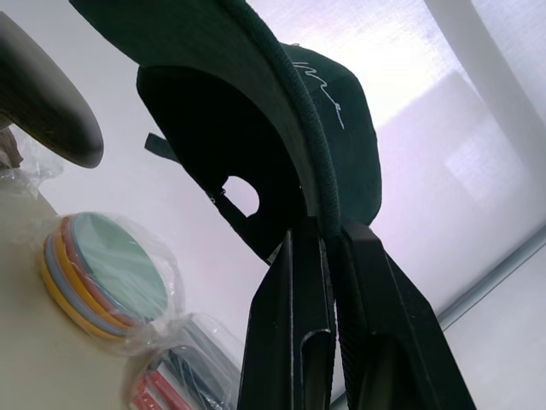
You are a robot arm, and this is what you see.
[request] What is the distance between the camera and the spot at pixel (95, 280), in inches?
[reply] approx. 15.4 in
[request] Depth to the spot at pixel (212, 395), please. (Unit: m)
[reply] approx. 0.438 m
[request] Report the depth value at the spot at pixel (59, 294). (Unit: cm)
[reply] approx. 37.8 cm
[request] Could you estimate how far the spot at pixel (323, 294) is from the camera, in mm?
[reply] approx. 67 mm
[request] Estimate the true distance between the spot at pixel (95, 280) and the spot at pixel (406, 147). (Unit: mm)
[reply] approx. 651 mm
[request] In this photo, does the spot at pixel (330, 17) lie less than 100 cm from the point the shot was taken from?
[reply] yes
